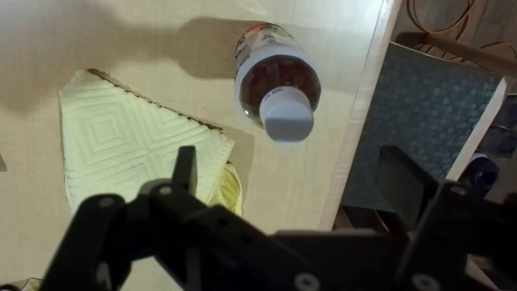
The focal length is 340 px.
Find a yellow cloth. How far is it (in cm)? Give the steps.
Position in the image: (136, 140)
Endpoints: (62, 140), (235, 143)
Span in pixels = √((235 − 62)² + (143 − 140)²) = 173 px
Actual span ≈ 19.7 cm
Depth = focal length × actual span / span in pixels = 340 × 19.7 / 173 = 38.7 cm
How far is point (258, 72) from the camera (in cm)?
24.0
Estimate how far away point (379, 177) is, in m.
0.16
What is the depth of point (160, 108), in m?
0.42
